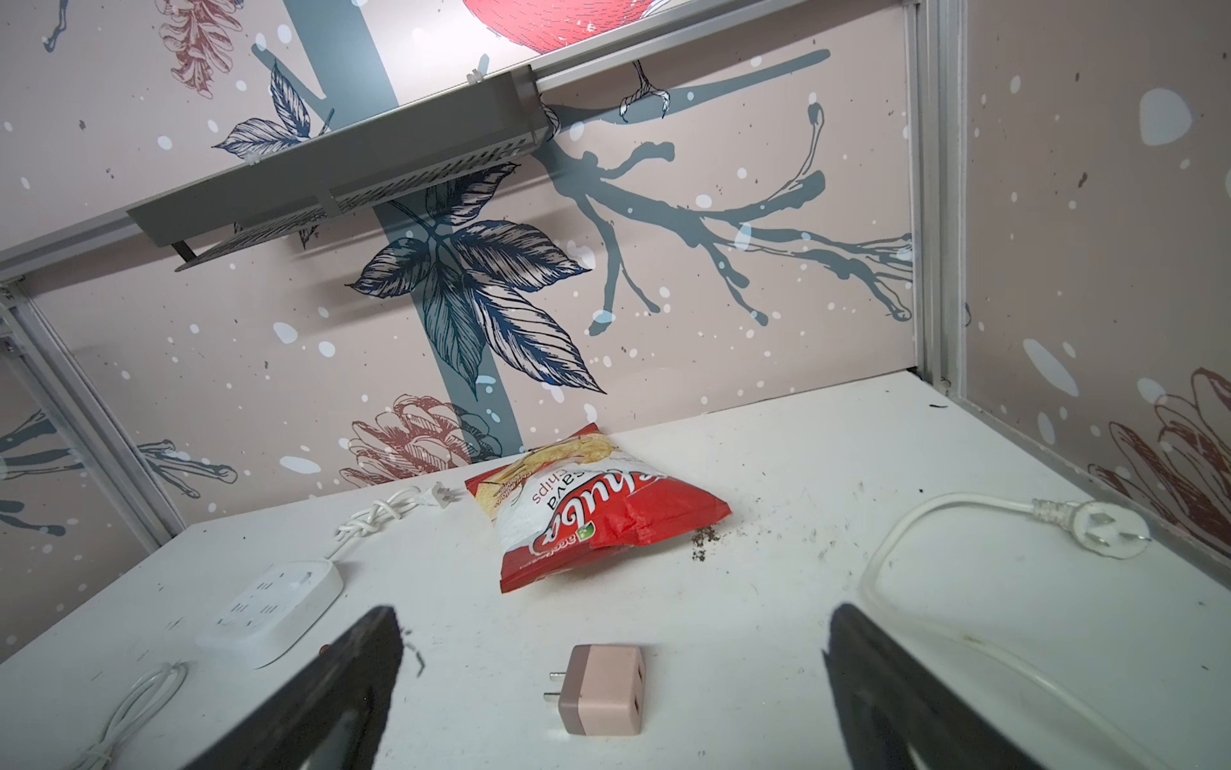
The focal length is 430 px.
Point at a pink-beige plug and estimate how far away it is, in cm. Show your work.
Position in the image: (603, 690)
Edge pixels: (560, 690), (644, 690)
Span in the image = 644 - 560 = 84 px
Physical span: about 5.1 cm
Distance from the camera = focal length * physical span / span in the image = 430 * 5.1 / 84 = 26.1 cm
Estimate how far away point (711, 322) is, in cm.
57.9
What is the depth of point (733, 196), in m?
0.526
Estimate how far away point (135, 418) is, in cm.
67.9
